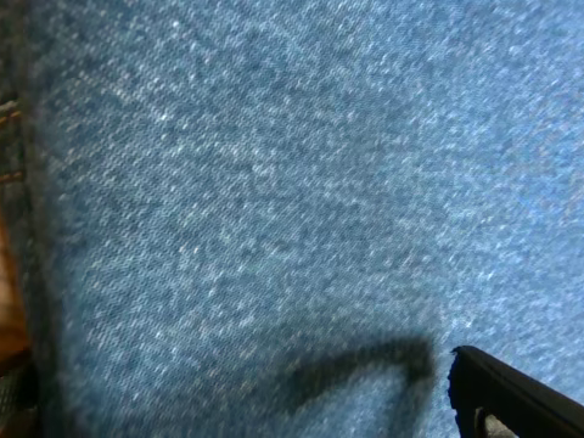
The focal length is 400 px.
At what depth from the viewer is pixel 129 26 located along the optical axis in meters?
0.059

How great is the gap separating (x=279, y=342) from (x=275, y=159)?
0.035 m

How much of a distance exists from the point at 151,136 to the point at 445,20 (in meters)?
0.078

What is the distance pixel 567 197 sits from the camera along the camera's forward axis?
13.0 centimetres

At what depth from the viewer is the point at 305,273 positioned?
0.080 m

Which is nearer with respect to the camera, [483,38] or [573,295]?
[483,38]

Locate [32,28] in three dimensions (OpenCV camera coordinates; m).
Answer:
(-0.038, -0.028, 0.054)

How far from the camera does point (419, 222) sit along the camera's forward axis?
9.8cm

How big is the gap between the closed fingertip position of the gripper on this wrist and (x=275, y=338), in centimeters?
2.2

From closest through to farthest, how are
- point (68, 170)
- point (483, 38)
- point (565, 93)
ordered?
1. point (68, 170)
2. point (483, 38)
3. point (565, 93)

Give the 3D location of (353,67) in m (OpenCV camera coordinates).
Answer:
(0.013, -0.032, 0.085)

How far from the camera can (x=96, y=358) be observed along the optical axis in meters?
0.058

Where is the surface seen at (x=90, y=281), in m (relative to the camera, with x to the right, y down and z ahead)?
(-0.031, 0.010, 0.058)

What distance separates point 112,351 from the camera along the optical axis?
6.0 centimetres

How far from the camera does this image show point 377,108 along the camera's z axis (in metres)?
0.090

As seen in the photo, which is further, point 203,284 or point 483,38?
point 483,38

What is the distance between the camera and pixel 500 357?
0.114 meters

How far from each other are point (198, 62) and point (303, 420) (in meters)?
0.071

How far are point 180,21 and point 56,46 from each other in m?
0.020

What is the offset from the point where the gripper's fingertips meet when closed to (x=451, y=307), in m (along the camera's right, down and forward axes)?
(0.050, -0.011, 0.010)

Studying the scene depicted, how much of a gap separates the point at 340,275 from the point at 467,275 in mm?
43

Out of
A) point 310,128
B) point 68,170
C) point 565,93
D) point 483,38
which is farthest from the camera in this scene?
point 565,93

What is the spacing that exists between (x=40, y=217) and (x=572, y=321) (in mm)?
152

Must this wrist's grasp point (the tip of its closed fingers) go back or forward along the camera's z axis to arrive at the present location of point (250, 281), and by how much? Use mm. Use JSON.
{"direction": "back", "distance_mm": 22}

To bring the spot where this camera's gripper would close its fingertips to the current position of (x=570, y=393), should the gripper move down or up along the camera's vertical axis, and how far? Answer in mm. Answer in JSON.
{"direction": "down", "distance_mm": 22}

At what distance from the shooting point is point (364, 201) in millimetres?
89
